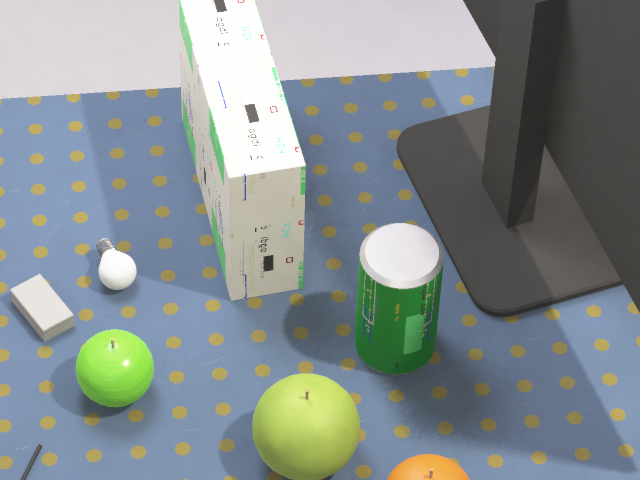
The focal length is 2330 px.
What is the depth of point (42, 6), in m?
3.240
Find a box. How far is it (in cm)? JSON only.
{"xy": [242, 146], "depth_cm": 183.3}
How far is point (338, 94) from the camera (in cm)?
208.6
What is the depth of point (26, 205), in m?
1.996
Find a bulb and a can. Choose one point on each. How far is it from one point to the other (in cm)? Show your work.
Bulb: pixel (115, 266), depth ≈ 191.8 cm
Can: pixel (398, 298), depth ≈ 180.8 cm
Offset in the image plane ≈ 23.1 cm
Depth offset = 191.8 − 180.8 = 11.0 cm
Distance = √(offset in the image plane² + depth offset²) = √(23.1² + 11.0²) = 25.6 cm
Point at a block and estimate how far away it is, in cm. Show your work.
Position in the image: (42, 307)
Edges: (27, 319), (57, 295)
Size in the image = √((57 − 27)² + (319 − 295)²) = 38 px
True size ≈ 3.1 cm
Depth = focal length × true size ÷ size in the image = 2330 × 3.1 ÷ 38 = 190.1 cm
